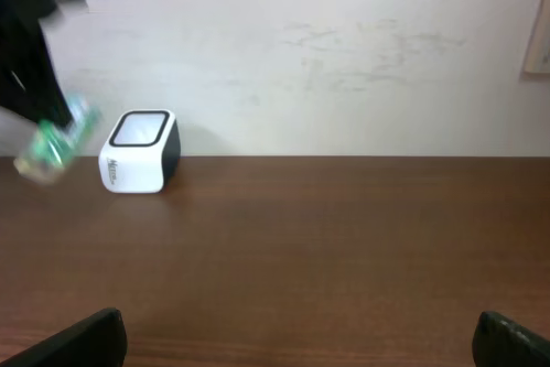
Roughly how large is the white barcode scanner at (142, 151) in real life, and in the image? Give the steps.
Physical size ≈ 11.4 cm
Endpoints: (100, 151), (180, 151)
Size in the image = 180 - 100 = 80 px
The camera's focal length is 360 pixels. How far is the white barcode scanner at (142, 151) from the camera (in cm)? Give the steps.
Distance = focal length · physical size / size in the image = 360 · 11.4 / 80 = 51.3 cm
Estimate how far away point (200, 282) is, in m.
0.35
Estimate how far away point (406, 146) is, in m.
0.61
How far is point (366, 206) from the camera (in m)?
0.48
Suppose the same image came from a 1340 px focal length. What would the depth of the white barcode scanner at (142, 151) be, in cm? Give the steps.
Distance = focal length · physical size / size in the image = 1340 · 11.4 / 80 = 190.9 cm
